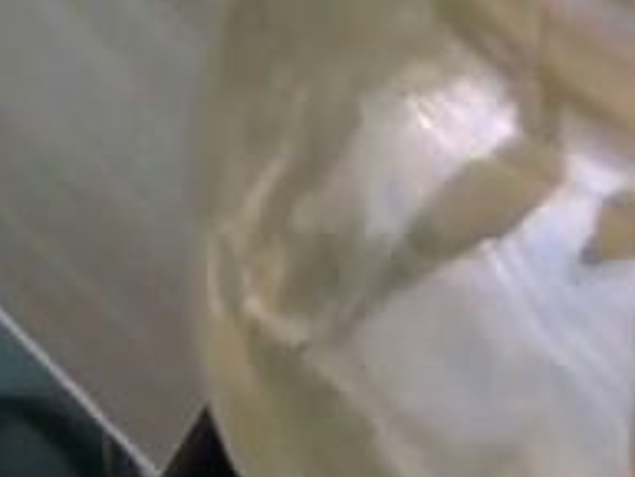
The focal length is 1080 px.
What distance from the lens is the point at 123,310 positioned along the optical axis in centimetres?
44.5

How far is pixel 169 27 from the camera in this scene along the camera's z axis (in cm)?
50.1

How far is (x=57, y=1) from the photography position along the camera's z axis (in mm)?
501

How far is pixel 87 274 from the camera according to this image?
17.69 inches

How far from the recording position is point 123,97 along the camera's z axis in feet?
1.590
